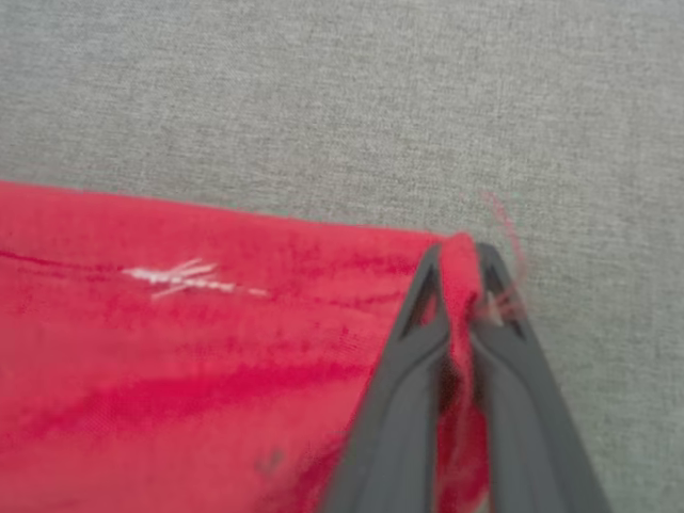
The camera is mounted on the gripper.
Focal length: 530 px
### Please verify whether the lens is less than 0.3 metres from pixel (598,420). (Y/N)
Y

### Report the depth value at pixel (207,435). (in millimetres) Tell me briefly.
The depth of pixel (207,435) is 150 millimetres.

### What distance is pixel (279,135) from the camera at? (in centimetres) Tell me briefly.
From the lens, pixel (279,135) is about 18.4 centimetres away.

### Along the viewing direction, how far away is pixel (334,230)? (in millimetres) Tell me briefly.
Looking through the camera, pixel (334,230) is about 158 millimetres away.

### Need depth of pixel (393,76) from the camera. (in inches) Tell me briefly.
The distance from the camera to pixel (393,76) is 7.3 inches.

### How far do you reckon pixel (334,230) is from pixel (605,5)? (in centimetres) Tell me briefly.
A string stretched from pixel (334,230) to pixel (605,5) would measure 13.9 centimetres.

